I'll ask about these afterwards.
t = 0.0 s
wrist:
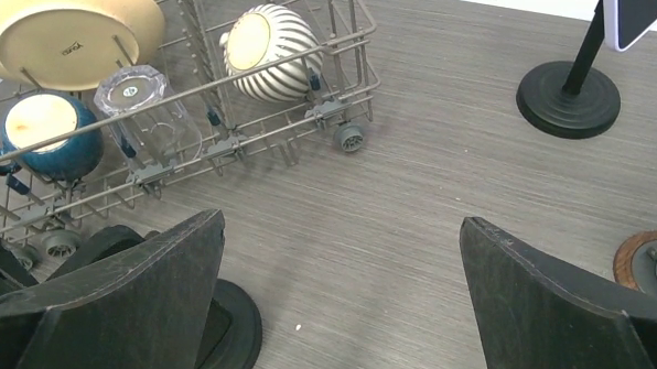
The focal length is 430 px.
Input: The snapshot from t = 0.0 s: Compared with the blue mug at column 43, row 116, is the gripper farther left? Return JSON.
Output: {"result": false}
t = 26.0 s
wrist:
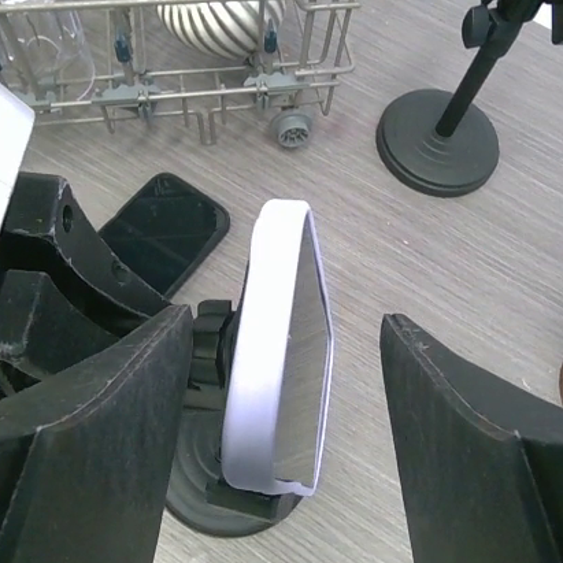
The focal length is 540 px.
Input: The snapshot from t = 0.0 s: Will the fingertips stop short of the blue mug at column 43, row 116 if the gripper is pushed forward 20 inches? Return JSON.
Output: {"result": false}
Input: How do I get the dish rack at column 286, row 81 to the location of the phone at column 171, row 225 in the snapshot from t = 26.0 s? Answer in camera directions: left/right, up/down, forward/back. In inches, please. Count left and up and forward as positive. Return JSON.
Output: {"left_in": 3.5, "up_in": -4.1, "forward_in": 0.9}
